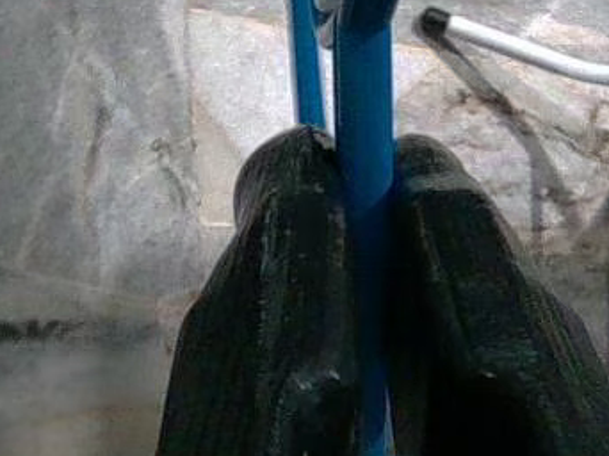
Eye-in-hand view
Please give distance of the surface at (592, 148) from the surface at (376, 316). Use a full sentence. -> As the crow flies, the surface at (592, 148) to the surface at (376, 316) is 90.8 cm.
Camera distance of the surface at (576, 244)? Use a full sentence. -> The picture puts the surface at (576, 244) at a depth of 89.3 cm.
Which of these is closer to the viewer: the surface at (592, 130) or the surface at (376, 316)? Use a full sentence. -> Looking at the surface at (592, 130) and the surface at (376, 316), the camera sits closer to the surface at (376, 316).
Say how far the surface at (223, 154) is from the surface at (576, 244). Use a full sentence. -> The surface at (223, 154) and the surface at (576, 244) are 45.8 cm apart.
Along the viewing direction, how far away is the surface at (552, 66)? Use a full sentence. -> Relative to the camera, the surface at (552, 66) sits at a depth of 77.4 cm.
Which is the far one, the surface at (592, 148) or the surface at (223, 154)? Use a full sentence. -> Ranking the surface at (592, 148) and the surface at (223, 154) by depth, the farther comes out as the surface at (592, 148).
Let me know the depth of the surface at (130, 141). Use a full sentence. -> From where the picture was taken, the surface at (130, 141) is about 68.9 cm away.
